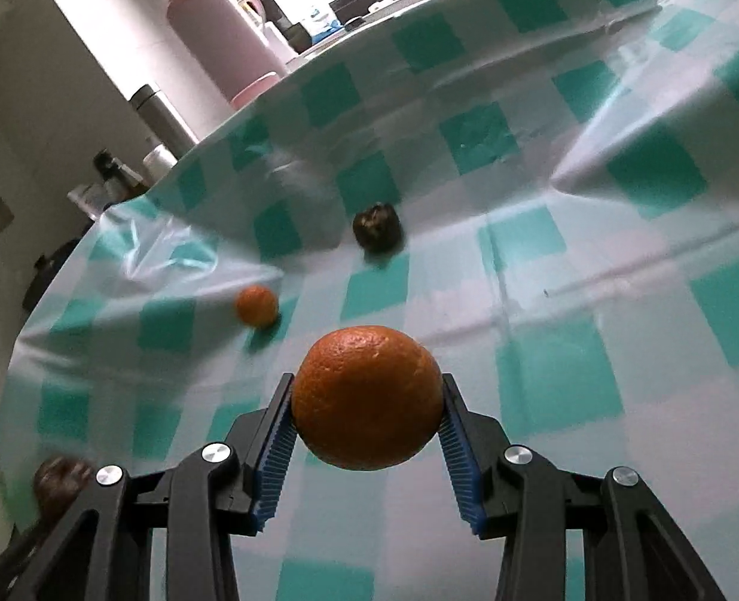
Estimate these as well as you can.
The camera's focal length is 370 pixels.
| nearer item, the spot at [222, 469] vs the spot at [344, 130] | The spot at [222, 469] |
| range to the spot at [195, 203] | 43 centimetres |
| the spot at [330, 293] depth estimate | 31 centimetres |
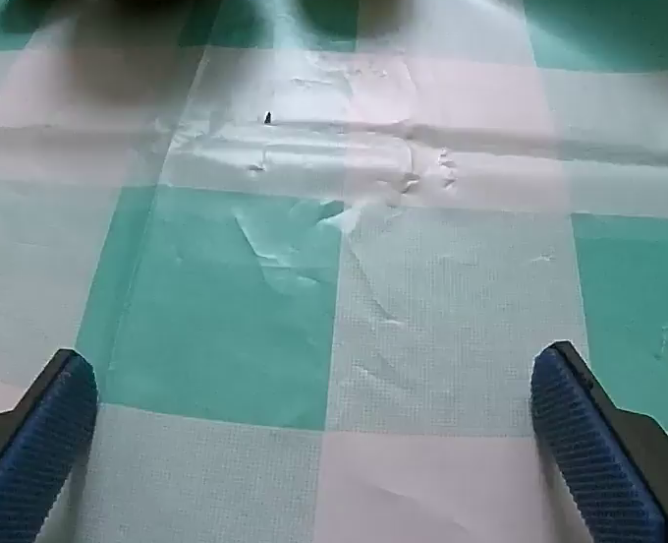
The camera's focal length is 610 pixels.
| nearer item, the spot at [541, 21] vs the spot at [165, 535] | The spot at [165, 535] |
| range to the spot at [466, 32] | 18 centimetres |
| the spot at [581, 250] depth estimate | 14 centimetres |
